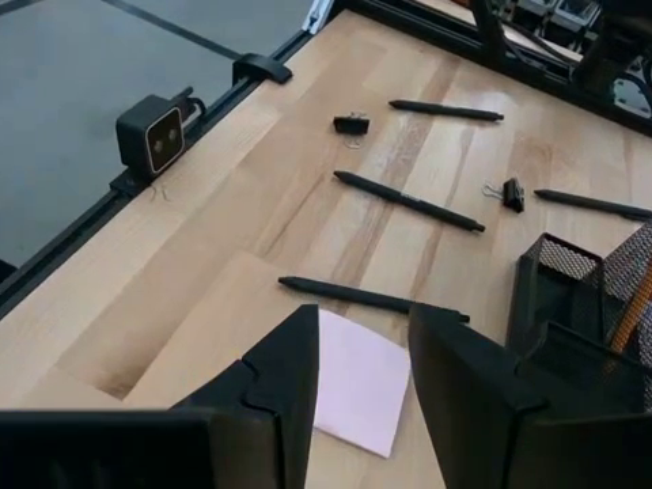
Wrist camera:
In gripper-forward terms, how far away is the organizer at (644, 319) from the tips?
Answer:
16.5 centimeters.
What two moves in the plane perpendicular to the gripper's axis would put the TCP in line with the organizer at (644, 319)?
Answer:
Right by 21.1 centimeters; down by 9.6 centimeters.
